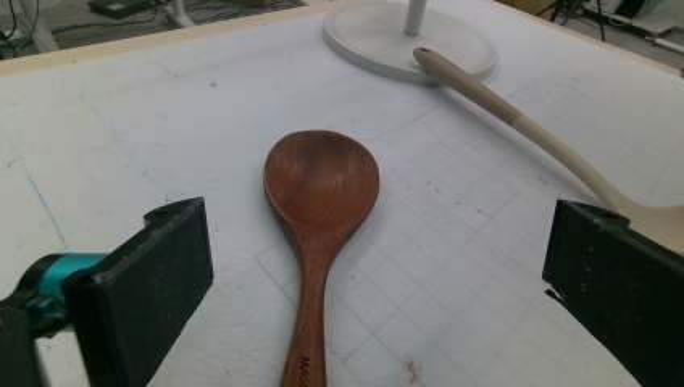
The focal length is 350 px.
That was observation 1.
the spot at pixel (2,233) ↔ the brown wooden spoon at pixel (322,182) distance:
0.173 m.
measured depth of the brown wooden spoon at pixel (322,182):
0.230 m.
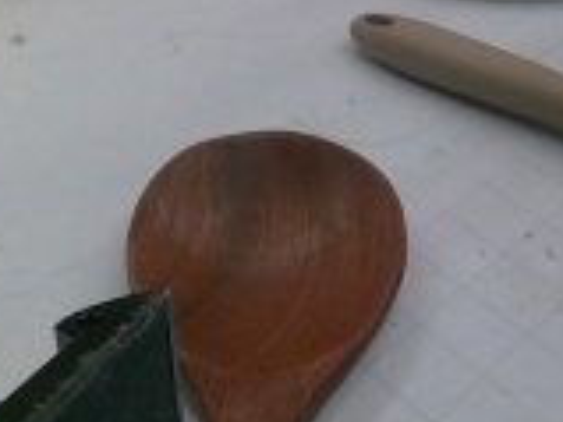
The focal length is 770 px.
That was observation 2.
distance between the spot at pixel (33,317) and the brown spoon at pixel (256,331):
0.060 m.
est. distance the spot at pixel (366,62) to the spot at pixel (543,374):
0.150 m.
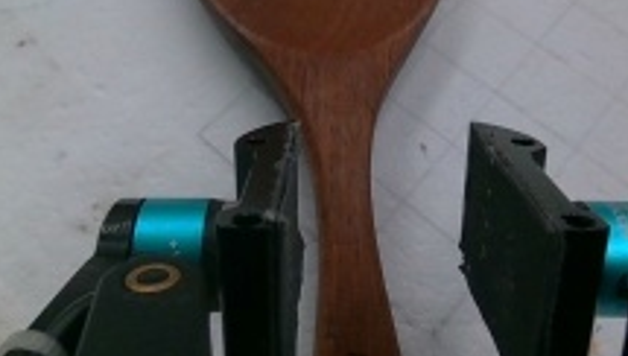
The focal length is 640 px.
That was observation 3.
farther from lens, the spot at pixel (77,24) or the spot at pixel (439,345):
The spot at pixel (77,24).
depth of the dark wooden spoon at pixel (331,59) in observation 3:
0.148 m.
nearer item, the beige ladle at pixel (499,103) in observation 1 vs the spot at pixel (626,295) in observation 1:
The spot at pixel (626,295) in observation 1.
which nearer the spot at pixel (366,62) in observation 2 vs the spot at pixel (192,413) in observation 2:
The spot at pixel (192,413) in observation 2.
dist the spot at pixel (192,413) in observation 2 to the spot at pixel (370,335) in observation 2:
0.046 m.
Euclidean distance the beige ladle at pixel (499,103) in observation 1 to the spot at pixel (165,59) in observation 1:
0.303 m.
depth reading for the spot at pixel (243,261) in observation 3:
0.075 m.
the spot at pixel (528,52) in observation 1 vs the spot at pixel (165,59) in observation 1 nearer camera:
The spot at pixel (165,59) in observation 1.
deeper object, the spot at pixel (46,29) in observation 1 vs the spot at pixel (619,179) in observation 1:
The spot at pixel (46,29) in observation 1.
